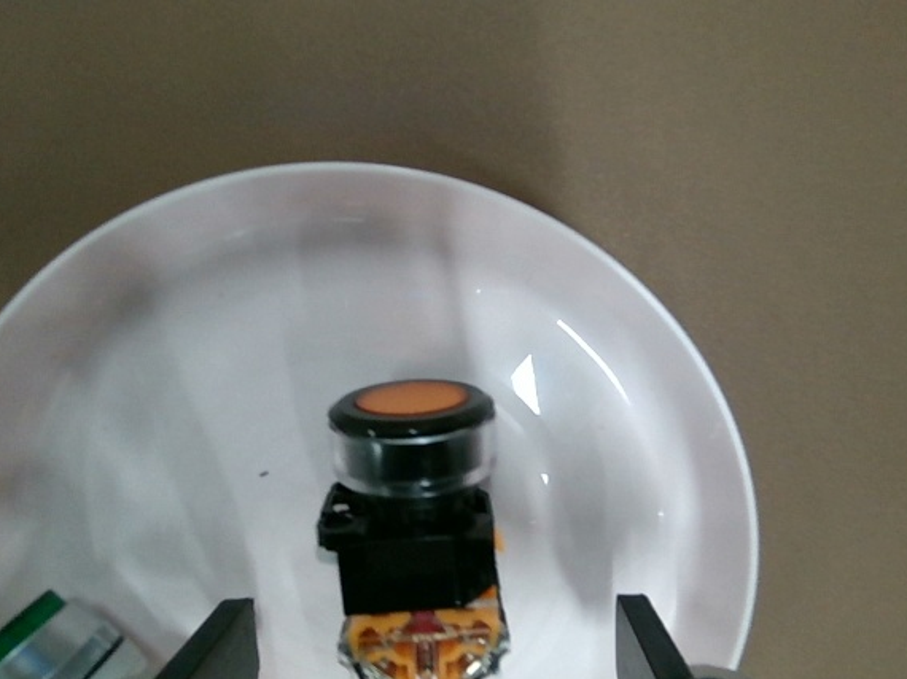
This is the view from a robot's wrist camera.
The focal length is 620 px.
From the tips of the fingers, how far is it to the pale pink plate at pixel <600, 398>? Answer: 72 millimetres
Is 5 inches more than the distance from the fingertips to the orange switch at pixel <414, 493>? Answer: yes
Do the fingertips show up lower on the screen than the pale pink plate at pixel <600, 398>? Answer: yes
